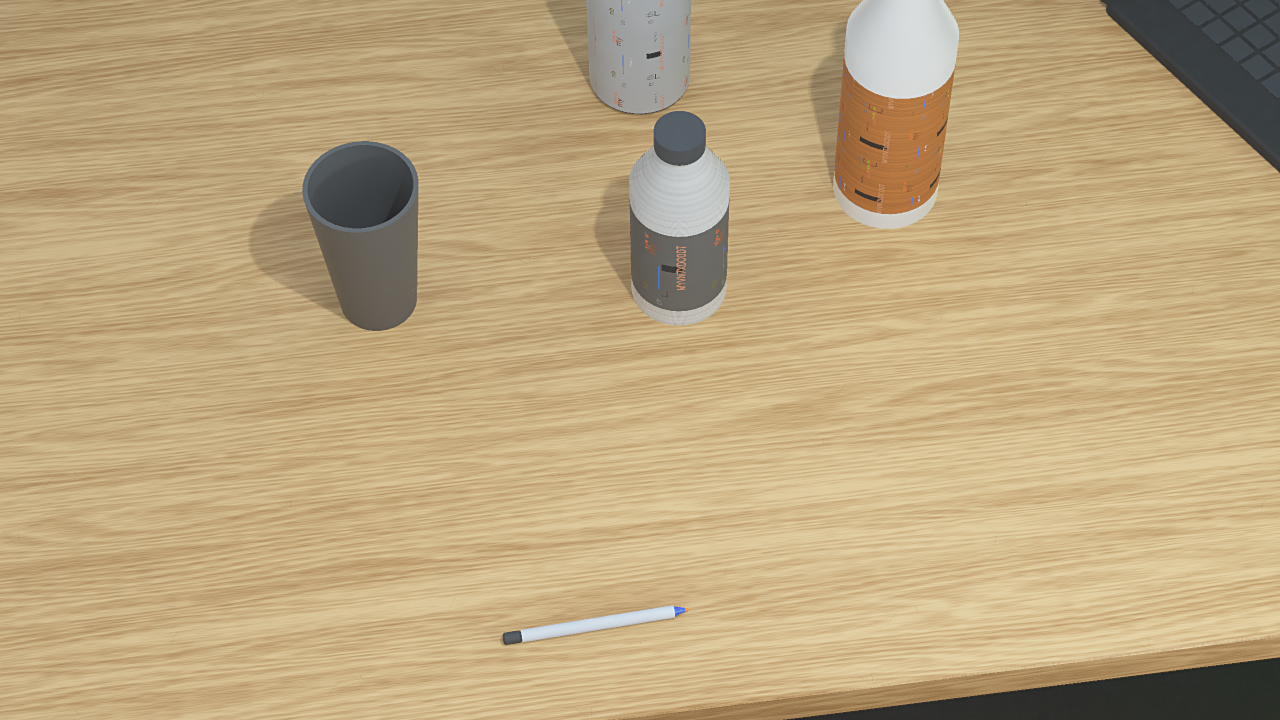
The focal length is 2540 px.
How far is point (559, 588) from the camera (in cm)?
145.6
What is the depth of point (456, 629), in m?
1.442
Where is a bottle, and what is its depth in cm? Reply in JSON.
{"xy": [679, 223], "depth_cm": 147.5}
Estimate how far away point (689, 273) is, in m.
1.516
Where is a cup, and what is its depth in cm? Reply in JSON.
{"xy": [368, 254], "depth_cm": 148.2}
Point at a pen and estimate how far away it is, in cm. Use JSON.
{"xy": [592, 624], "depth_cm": 143.5}
